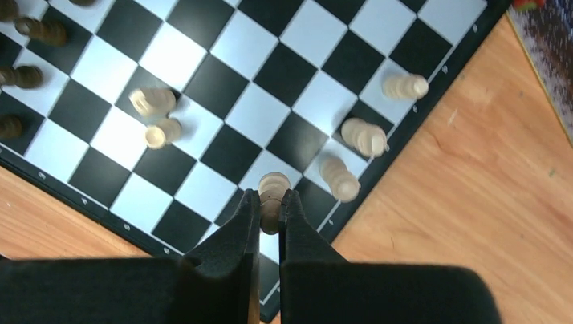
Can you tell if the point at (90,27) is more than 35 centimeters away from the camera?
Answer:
no
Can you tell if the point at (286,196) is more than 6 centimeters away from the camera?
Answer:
yes
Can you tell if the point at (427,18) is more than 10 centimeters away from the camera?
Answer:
yes
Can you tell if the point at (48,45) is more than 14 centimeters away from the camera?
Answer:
yes
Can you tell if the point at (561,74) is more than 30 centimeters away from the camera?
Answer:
no
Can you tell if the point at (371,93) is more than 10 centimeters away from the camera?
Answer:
yes
